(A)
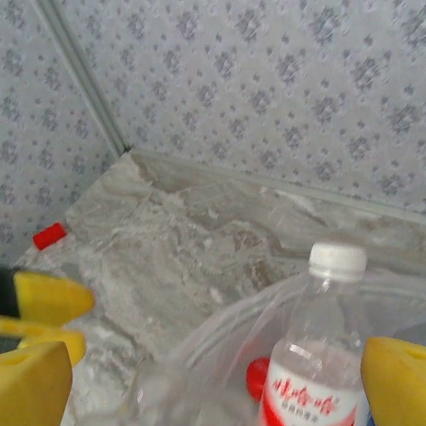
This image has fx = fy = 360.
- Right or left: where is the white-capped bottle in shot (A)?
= right
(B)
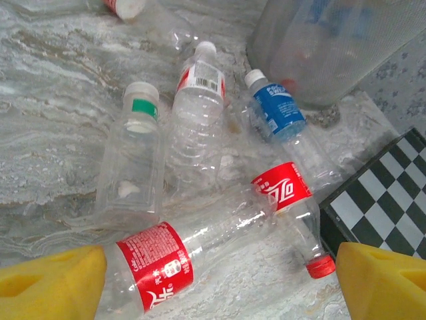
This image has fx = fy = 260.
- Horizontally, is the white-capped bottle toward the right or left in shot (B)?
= left
